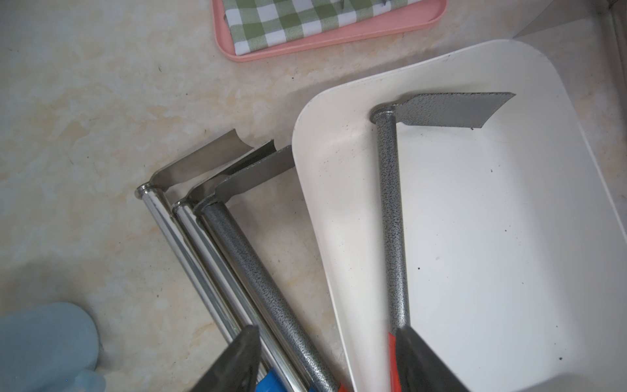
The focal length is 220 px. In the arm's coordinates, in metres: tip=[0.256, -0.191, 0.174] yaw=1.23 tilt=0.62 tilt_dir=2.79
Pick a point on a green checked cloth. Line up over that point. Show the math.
Green checked cloth: at (266, 23)
Going straight down, the gripper lands at: (317, 271)
Error right in the picture ~ -0.064 m
Error up in the picture ~ 0.288 m
Picture right, in the arm's axes = (cos(yaw), sin(yaw)) = (cos(1.23), sin(1.23)) = (0.334, 0.942)
Picture up, in the arm's axes = (-sin(yaw), cos(yaw)) = (-0.942, 0.334)
Move = error right * picture right + error up * picture up = -0.064 * (0.334, 0.942) + 0.288 * (-0.942, 0.334) = (-0.293, 0.036) m
Target = tip + move = (0.256, -0.191) + (-0.293, 0.036) = (-0.037, -0.155) m
Distance to move = sqrt((-0.293)**2 + 0.036**2) = 0.295 m
Lined up before the move (within 0.02 m)? 0.295 >= 0.02, so no
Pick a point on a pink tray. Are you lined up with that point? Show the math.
Pink tray: at (419, 15)
Going straight down, the gripper lands at: (317, 271)
Error right in the picture ~ 0.132 m
Error up in the picture ~ 0.304 m
Picture right, in the arm's axes = (cos(yaw), sin(yaw)) = (cos(1.23), sin(1.23)) = (0.334, 0.942)
Picture up, in the arm's axes = (-sin(yaw), cos(yaw)) = (-0.942, 0.334)
Move = error right * picture right + error up * picture up = 0.132 * (0.334, 0.942) + 0.304 * (-0.942, 0.334) = (-0.242, 0.226) m
Target = tip + move = (0.256, -0.191) + (-0.242, 0.226) = (0.014, 0.035) m
Distance to move = sqrt((-0.242)**2 + 0.226**2) = 0.331 m
Lined up (within 0.02 m)? 0.331 >= 0.02, so no
